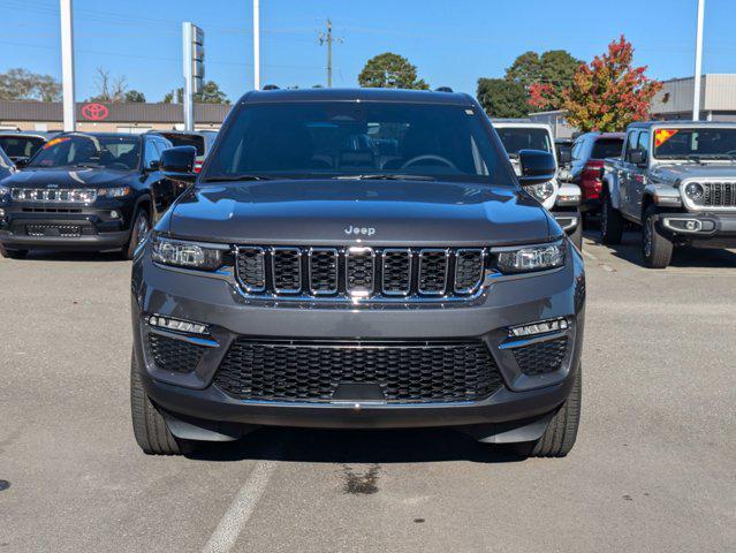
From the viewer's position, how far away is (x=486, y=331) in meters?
4.02

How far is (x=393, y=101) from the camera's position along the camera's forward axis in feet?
19.3

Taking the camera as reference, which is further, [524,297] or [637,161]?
[637,161]

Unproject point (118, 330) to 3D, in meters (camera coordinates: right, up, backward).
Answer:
(-2.07, -0.44, -8.28)

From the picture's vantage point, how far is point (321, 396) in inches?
160

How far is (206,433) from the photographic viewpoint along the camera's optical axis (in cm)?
441

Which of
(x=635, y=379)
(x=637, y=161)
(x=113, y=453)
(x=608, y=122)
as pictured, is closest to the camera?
(x=113, y=453)

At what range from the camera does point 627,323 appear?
8.87 meters

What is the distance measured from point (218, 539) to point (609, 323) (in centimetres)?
570

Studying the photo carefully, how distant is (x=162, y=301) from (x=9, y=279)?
7866 mm

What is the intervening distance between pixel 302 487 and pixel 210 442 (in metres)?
0.74

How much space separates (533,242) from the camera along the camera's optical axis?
423cm

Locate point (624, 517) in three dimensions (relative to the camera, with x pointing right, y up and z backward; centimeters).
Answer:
(106, -100, -413)

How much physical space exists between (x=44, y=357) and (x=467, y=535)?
14.0 feet

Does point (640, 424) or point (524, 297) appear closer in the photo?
point (524, 297)

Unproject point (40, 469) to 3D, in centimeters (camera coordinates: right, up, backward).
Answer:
(-153, -91, -469)

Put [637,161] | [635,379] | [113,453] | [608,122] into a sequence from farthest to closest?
[608,122] > [637,161] > [635,379] > [113,453]

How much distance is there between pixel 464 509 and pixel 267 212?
151 cm

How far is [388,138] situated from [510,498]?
7.33 ft

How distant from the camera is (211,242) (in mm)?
4156

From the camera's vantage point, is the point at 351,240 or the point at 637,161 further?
the point at 637,161

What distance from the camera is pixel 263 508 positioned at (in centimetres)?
418

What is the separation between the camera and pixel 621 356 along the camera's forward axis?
24.3 ft
